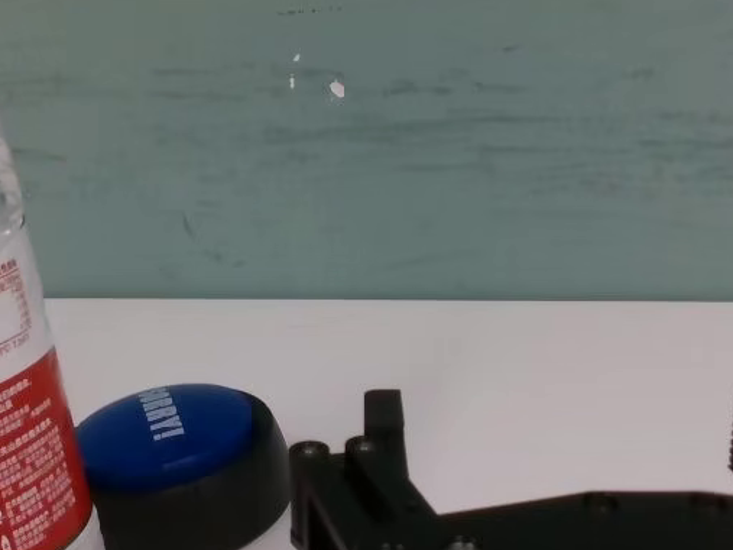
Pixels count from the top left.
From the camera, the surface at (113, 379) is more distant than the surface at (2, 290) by 22.6 cm.
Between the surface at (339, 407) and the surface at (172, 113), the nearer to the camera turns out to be the surface at (339, 407).
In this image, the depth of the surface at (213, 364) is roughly 45.1 cm.
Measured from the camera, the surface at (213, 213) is 52.9 cm away.
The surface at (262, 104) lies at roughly 49.7 cm from the camera.
